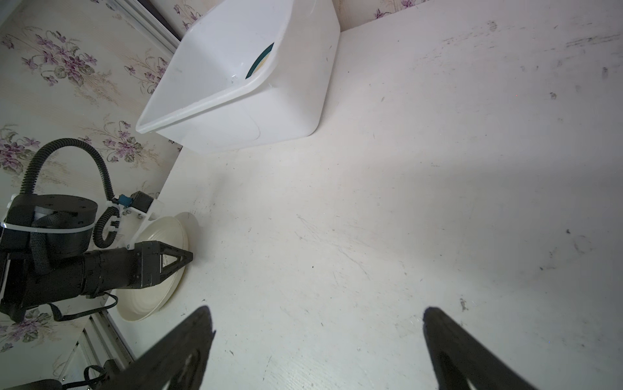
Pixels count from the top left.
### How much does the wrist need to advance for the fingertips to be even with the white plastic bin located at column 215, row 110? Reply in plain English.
The white plastic bin is 12.2 in ahead.

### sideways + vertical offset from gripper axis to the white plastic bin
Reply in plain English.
6.4 in to the left and 1.7 in up, roughly.

